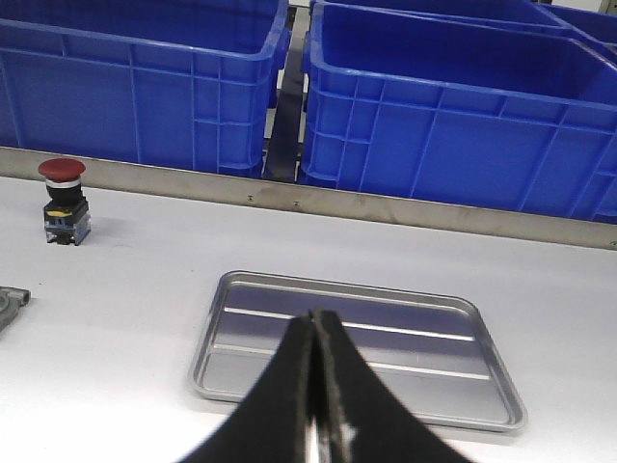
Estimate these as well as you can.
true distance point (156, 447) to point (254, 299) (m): 0.156
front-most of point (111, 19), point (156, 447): point (156, 447)
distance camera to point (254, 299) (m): 0.420
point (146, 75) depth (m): 0.513
